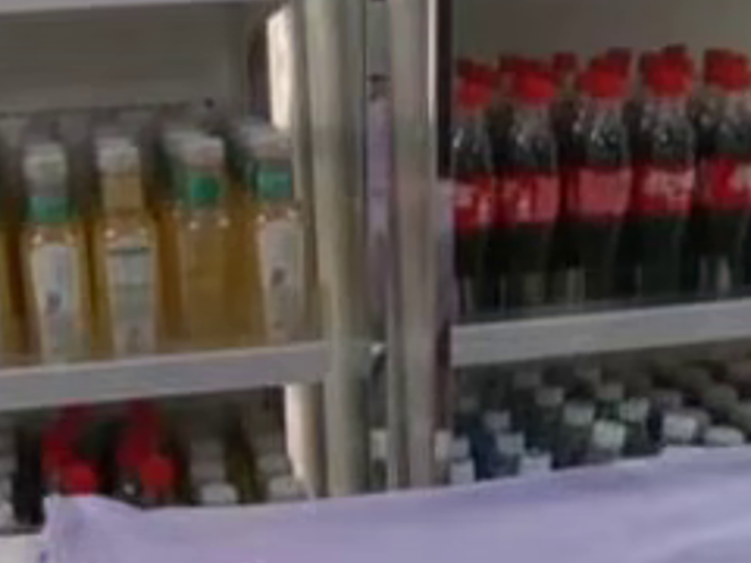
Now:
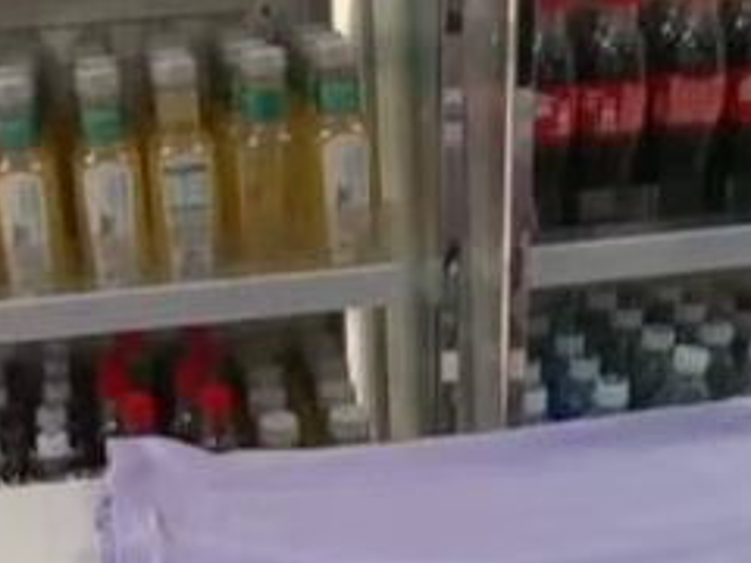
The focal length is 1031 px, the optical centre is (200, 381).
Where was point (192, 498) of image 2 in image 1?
[125, 551]
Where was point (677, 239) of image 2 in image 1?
[591, 320]
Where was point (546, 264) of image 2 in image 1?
[471, 343]
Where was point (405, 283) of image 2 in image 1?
[338, 360]
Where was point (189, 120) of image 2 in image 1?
[132, 205]
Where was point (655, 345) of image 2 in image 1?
[576, 421]
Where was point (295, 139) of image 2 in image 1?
[233, 224]
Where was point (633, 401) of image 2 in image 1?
[556, 469]
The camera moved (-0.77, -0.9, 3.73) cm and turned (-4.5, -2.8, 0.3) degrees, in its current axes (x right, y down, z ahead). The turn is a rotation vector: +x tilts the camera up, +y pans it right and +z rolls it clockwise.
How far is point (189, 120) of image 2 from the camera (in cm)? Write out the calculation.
Same point in image 1: (132, 205)
Lens distortion: small
With the camera's turn undone = (132, 205) rotated by (4.5, 2.8, -0.3) degrees = (181, 121)
Parallax in x = 181 - 189 = -8 px, too small to triangulate
Depth by eye ~ 91.6 cm
